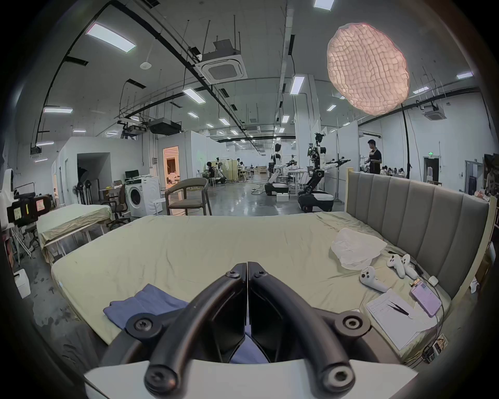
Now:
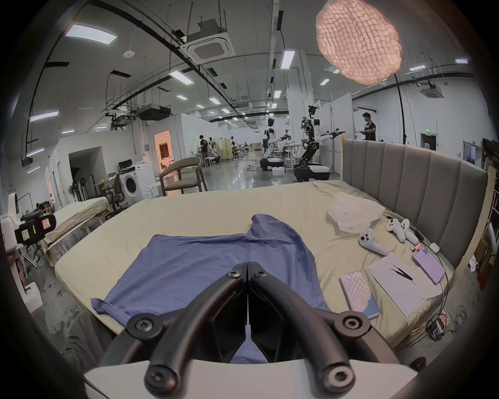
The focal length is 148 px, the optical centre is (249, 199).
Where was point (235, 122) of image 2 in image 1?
[243, 144]
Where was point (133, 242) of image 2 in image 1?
[135, 261]
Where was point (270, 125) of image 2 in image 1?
[276, 151]
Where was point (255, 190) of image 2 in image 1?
[261, 219]
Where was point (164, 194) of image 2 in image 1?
[168, 212]
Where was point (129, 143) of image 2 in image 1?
[137, 154]
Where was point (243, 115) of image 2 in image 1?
[251, 138]
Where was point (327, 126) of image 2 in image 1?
[332, 153]
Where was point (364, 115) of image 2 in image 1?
[369, 142]
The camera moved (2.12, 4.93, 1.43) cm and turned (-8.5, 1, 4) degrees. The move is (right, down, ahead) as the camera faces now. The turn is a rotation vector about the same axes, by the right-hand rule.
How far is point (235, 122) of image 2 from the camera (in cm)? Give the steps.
Match in image 1: (243, 144)
Lens distortion: too large to triangulate
Estimated depth ~ 734.9 cm
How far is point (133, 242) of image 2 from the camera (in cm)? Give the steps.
Match in image 1: (135, 261)
Lens distortion: too large to triangulate
Estimated depth ~ 56.7 cm
